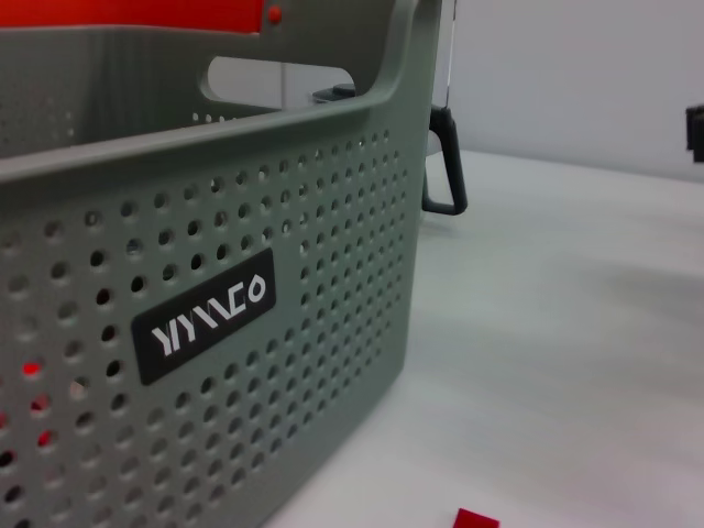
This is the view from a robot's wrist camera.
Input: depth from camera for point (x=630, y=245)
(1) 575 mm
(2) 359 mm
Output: 1
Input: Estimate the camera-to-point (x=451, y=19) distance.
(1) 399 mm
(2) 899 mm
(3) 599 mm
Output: 2
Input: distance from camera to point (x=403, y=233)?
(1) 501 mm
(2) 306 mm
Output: 2
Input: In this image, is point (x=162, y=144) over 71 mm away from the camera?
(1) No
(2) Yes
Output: 2
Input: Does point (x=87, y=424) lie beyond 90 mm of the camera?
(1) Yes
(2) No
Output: 1
